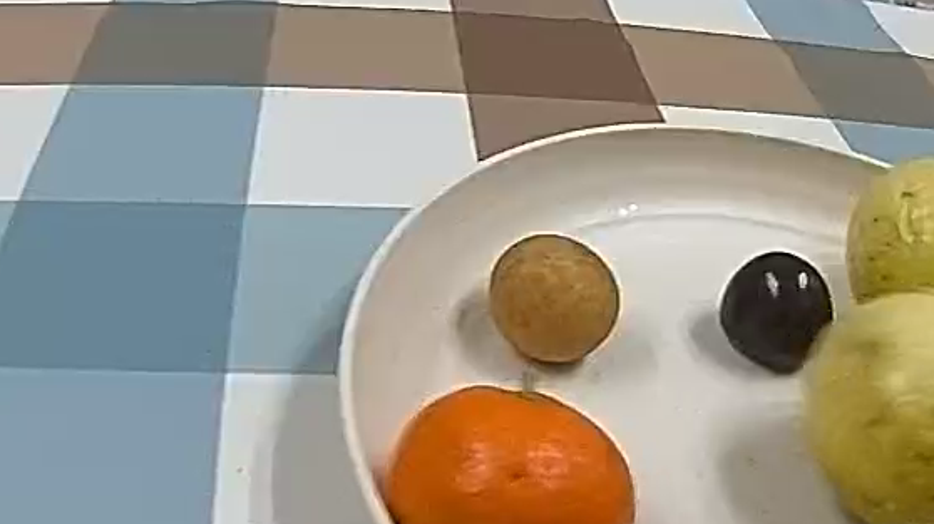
Q: Starting at the middle of the photo, does the path to the dark fruit at column 775, row 313 head towards or away from the left border?
A) towards B) away from
A: B)
Q: True or false: from the camera, it is false that the yellow-green fruit at column 923, row 422 is left of the orange at column 513, row 489?
A) true B) false
A: A)
Q: Which side edge of the image does the orange at column 513, row 489 manage to be nearer to than the yellow-green fruit at column 923, row 422, left or right?
A) left B) right
A: A)
Q: In the camera's image, would moving the dark fruit at column 775, row 313 straight to the left head it toward the brown fruit at column 554, row 297?
A) no B) yes
A: B)
